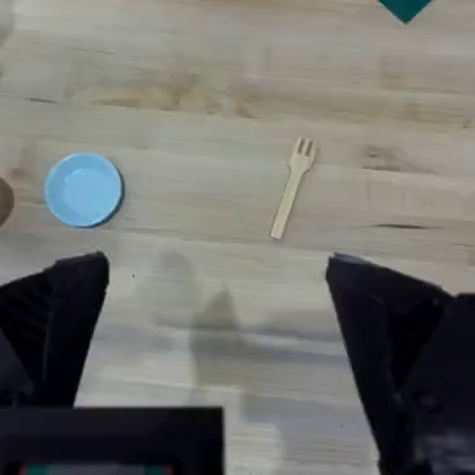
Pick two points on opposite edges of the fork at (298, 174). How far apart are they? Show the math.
Actual size ≈ 11.0 cm
Opposite edges: (281, 238), (308, 138)
Apparent size = √((308 − 281)² + (238 − 138)²) = 104 px
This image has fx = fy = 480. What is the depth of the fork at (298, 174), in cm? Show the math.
Distance = focal length × actual size ÷ apparent size = 480 × 11.0 ÷ 104 = 50.8 cm
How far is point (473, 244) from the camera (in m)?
0.485
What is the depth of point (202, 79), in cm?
52.3
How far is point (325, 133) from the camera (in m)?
0.509
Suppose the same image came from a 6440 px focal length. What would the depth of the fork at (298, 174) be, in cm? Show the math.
Distance = focal length × actual size ÷ apparent size = 6440 × 11.0 ÷ 104 = 681.2 cm
